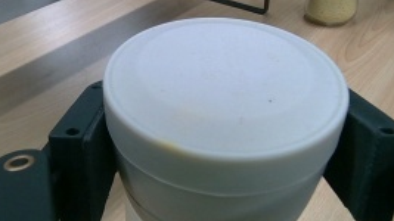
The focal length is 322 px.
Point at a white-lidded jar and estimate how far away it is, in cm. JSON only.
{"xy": [225, 130], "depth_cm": 6.3}
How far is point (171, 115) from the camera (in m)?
0.066
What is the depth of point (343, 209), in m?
0.220
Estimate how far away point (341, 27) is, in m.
0.426
